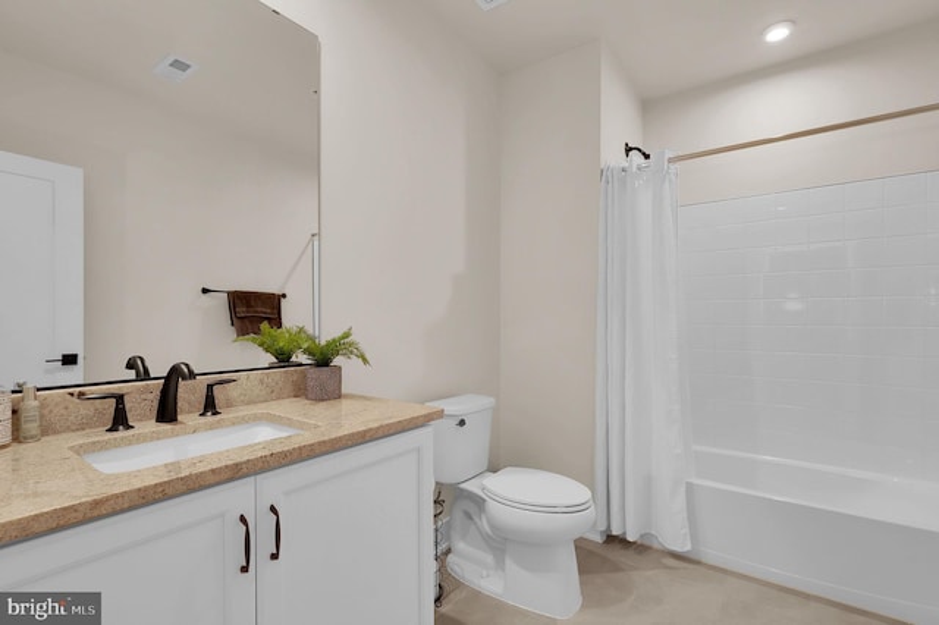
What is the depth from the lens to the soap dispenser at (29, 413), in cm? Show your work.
Opposite edges: (29, 385), (29, 442)
True size parallel to the image plane ≈ 12.8 cm
Size in pixels = 442 − 385 = 57 px
Focal length ≈ 460 px
Depth = focal length × true size / size in pixels = 460 × 12.8 / 57 = 103.3 cm
